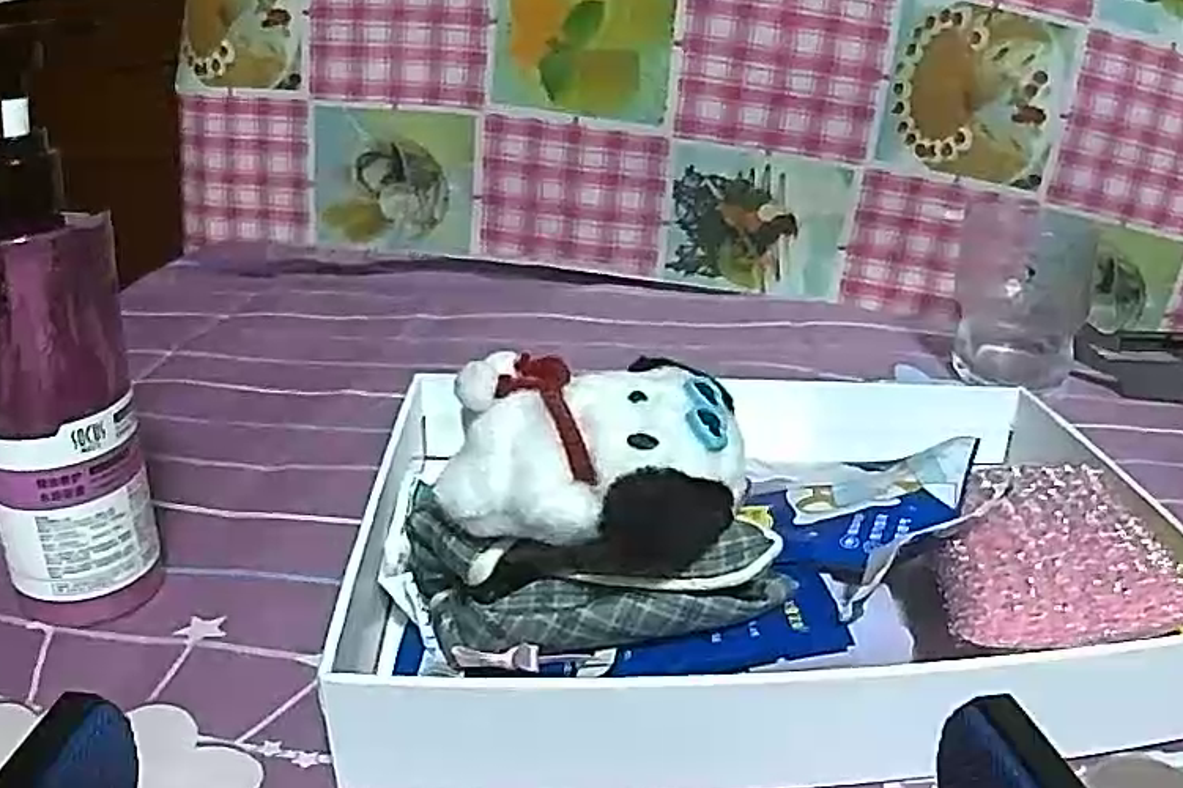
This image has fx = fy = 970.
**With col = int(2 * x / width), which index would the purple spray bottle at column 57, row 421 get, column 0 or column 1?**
column 0

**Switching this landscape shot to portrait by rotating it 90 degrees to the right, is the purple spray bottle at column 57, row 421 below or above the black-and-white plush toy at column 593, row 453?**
above

